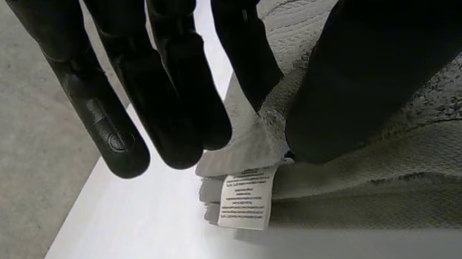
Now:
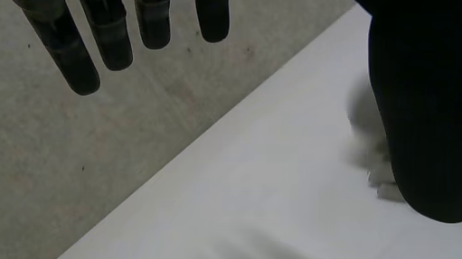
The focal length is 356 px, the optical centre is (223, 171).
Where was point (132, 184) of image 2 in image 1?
[60, 210]
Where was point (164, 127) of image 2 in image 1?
[69, 138]
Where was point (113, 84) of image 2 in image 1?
out of view
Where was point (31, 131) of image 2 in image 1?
out of view
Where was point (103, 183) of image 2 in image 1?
[27, 222]
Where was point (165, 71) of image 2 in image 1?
[45, 78]
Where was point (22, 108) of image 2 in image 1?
out of view
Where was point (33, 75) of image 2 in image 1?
out of view
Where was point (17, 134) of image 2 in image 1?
out of view
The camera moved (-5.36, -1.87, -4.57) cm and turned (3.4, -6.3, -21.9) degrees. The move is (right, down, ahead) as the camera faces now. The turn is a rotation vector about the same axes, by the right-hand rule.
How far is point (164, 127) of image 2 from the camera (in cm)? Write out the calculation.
In image 1: (69, 138)
Lens distortion: small
Corrected for the turn = (69, 138) rotated by (-3.4, 6.3, 21.9) degrees = (132, 114)
Parallax in x = 132 - 164 = -32 px
Pixels from centre = 132 - 223 = -91 px
Depth = (focal length × move right - pixels from centre × move ahead) / parallax = (356 × (-5.36) - (-91) × (-4.57)) / (-32) = (-1908.16 - 415.87) / (-32) = -2324.03 / (-32) = 72.6 cm
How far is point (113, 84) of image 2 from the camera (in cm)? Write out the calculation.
In image 1: out of view, so can't triangulate
Depth ≈ 66.5 cm
